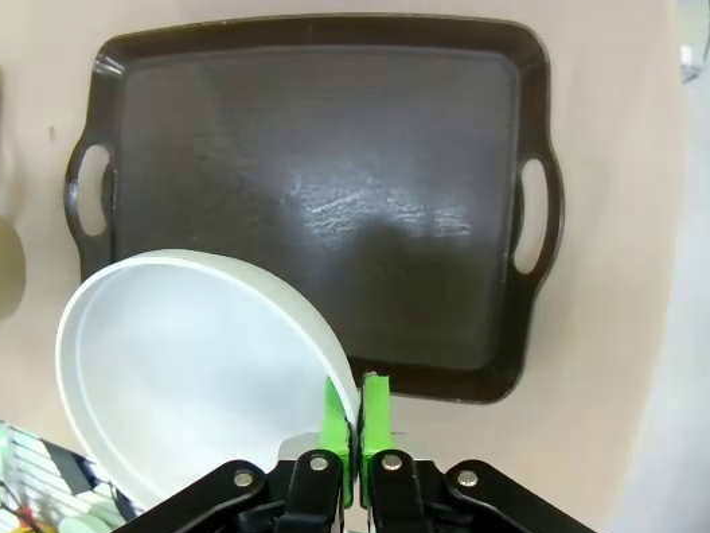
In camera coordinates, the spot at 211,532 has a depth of 8.8 cm.
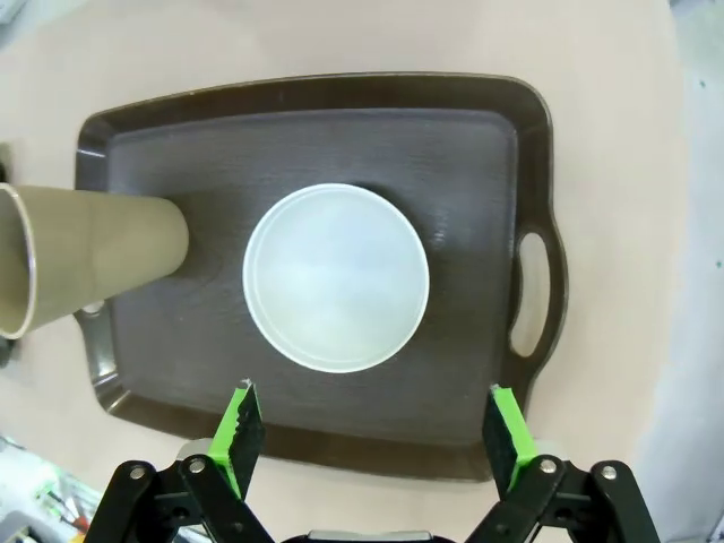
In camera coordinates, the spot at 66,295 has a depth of 18.0 cm.
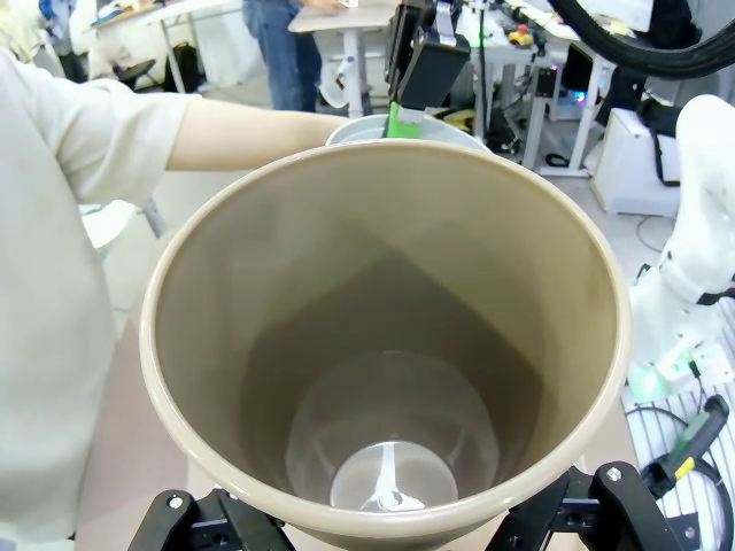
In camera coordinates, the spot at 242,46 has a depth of 294.4 cm.
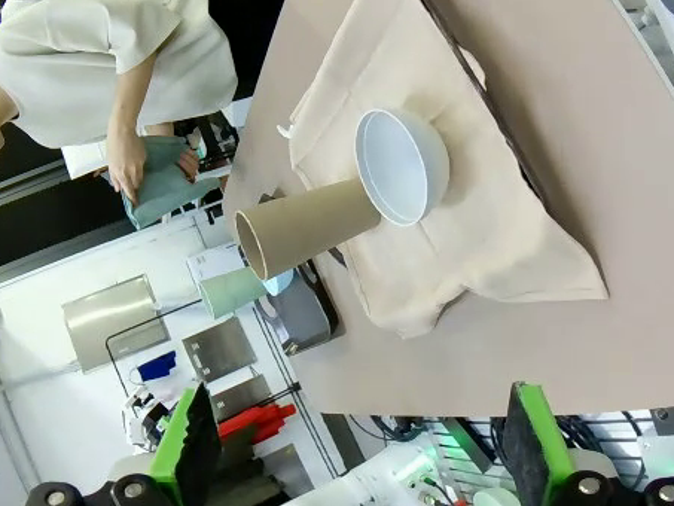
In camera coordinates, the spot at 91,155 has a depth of 338.6 cm.
